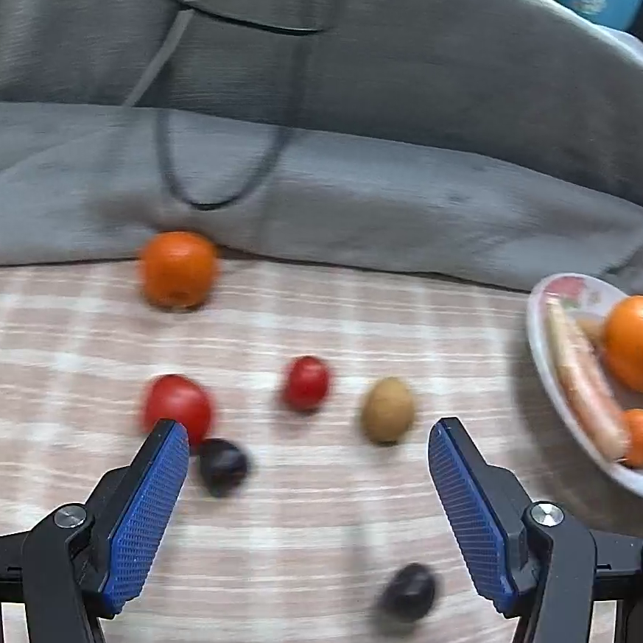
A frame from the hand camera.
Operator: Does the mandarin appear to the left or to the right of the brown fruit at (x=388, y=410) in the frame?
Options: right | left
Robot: left
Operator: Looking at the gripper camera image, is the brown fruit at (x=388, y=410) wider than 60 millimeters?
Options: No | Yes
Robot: No
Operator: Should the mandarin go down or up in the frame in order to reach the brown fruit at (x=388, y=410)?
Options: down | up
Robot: down
